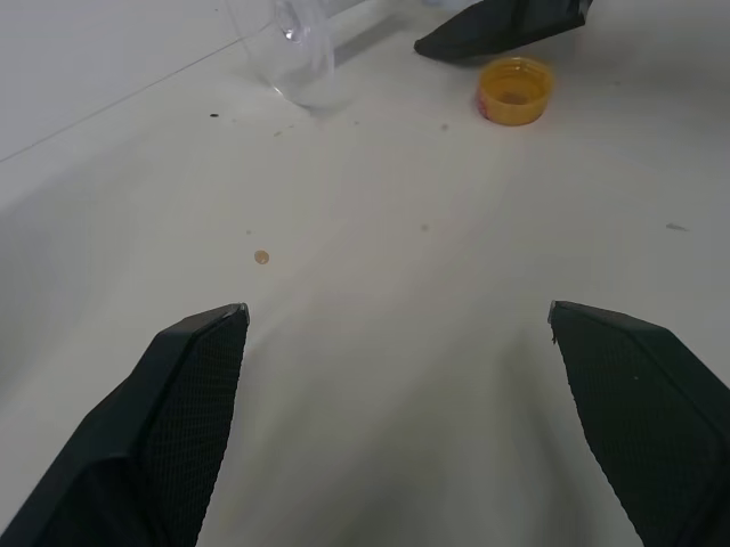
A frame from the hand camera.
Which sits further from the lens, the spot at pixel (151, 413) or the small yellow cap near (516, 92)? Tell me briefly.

My answer is the small yellow cap near (516, 92).

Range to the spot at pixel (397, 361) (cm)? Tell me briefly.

Close to 13.4 centimetres.

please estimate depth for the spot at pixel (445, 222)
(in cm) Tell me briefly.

About 16.6 centimetres.

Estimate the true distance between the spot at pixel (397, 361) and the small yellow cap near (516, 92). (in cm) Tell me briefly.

I get 13.7 centimetres.

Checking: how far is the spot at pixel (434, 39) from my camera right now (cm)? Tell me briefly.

21.3 centimetres, roughly.

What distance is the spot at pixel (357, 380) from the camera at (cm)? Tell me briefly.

Roughly 13.1 centimetres from the viewpoint.

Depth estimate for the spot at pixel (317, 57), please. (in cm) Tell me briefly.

I'd estimate 21.9 centimetres.

